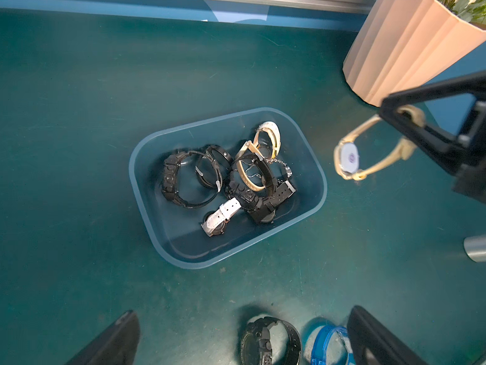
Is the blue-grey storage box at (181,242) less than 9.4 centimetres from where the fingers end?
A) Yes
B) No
B
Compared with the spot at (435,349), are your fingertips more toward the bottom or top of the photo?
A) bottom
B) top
B
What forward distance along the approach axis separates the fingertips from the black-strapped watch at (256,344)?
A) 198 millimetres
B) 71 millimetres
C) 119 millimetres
B
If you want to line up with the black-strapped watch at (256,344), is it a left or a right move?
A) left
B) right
B
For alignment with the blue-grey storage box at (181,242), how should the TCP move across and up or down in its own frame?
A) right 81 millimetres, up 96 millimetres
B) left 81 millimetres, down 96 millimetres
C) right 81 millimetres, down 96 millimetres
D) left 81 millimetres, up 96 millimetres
B
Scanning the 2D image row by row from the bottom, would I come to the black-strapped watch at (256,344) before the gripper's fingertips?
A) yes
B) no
A
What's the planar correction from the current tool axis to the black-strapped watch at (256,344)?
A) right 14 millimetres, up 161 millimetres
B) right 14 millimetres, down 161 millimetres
B
